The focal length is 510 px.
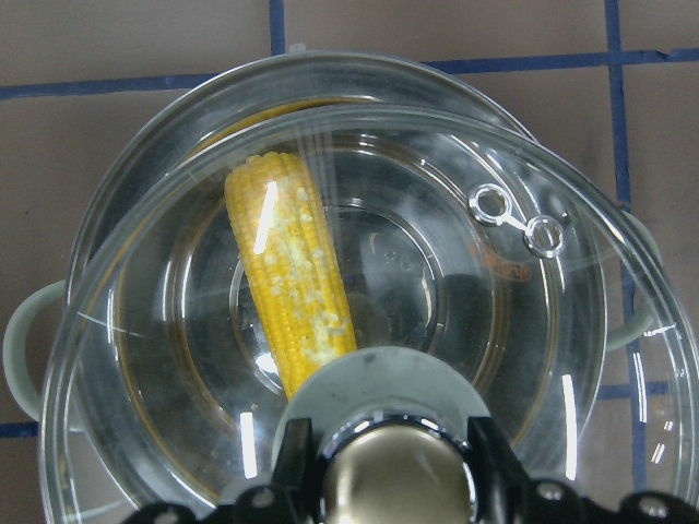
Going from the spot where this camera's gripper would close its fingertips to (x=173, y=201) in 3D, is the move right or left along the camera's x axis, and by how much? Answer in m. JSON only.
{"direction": "left", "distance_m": 0.082}

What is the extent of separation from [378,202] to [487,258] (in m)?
0.065

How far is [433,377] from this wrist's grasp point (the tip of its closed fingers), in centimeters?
2.5

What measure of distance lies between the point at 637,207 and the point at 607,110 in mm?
73

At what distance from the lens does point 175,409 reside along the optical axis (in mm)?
256

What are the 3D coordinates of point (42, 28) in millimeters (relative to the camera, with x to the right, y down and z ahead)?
(-219, -165, 357)

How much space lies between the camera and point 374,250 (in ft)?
0.939

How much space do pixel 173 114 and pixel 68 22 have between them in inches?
8.20

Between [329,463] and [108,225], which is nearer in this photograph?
[329,463]

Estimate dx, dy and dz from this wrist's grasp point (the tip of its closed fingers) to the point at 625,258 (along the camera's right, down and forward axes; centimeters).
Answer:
(9.9, -5.9, 4.6)

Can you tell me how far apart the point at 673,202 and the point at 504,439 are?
0.306m

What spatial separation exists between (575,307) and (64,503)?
0.233 meters

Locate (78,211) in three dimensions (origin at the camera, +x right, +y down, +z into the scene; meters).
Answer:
(-0.192, -0.036, 0.356)

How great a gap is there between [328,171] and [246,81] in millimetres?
60

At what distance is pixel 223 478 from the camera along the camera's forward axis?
25.7 centimetres

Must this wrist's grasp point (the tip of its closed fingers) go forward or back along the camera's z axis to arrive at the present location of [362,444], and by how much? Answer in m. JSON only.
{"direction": "back", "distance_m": 0.021}

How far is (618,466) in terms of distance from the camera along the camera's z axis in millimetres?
359

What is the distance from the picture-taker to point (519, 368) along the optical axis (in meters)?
0.273

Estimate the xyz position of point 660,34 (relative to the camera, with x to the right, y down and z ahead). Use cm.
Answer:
(22.2, -16.4, 36.4)

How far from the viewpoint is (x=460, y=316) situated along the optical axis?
289 millimetres

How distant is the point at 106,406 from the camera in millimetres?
223

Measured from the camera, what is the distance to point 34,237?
1.166 feet

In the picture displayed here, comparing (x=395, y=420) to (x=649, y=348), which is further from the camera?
(x=649, y=348)

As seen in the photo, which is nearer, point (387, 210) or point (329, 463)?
point (329, 463)

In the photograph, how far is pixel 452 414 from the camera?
15.7cm

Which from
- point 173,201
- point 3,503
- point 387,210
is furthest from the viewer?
point 3,503

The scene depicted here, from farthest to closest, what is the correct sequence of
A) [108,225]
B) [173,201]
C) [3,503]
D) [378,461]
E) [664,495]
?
[3,503]
[108,225]
[173,201]
[378,461]
[664,495]
